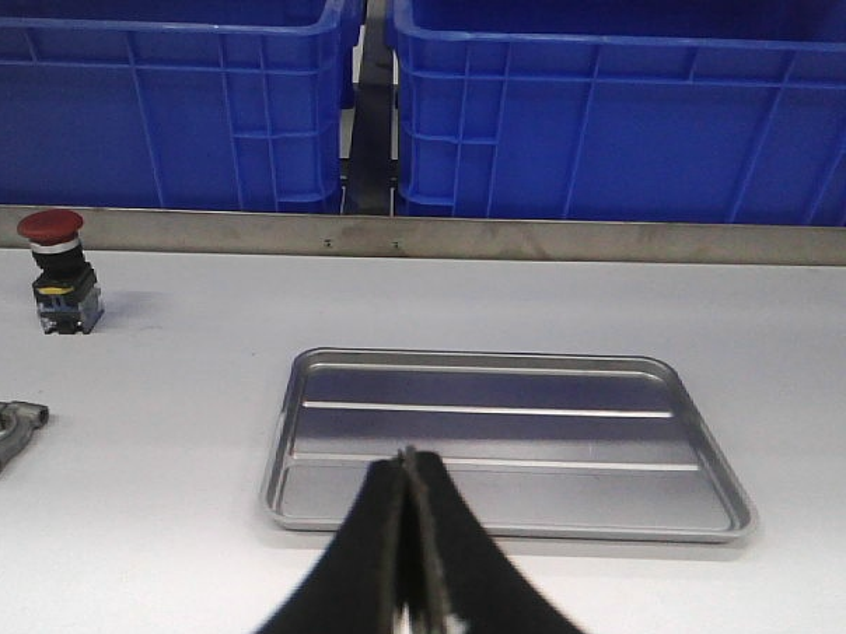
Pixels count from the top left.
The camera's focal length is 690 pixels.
the tray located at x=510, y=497 lateral position vs fingertips = 2.1 in to the right
end effector approach offset of the tray = 7.6 in
